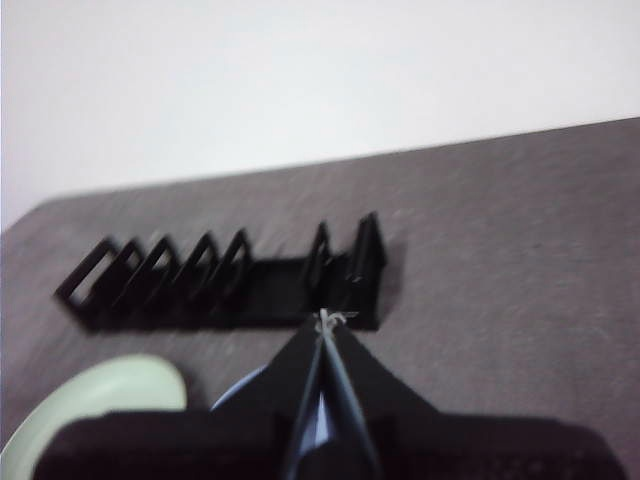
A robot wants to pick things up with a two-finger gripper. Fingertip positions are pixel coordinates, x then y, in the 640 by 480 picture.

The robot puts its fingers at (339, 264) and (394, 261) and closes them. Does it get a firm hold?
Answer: Yes

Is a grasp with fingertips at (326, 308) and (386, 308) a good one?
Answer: No

